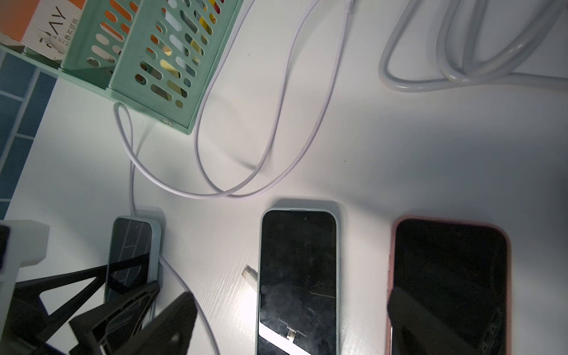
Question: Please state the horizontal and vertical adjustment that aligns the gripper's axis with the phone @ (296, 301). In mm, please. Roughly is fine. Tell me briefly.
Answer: Move 8 mm to the right and 81 mm down.

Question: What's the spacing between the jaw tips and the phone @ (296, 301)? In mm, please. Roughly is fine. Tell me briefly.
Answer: I'd put it at 98 mm.

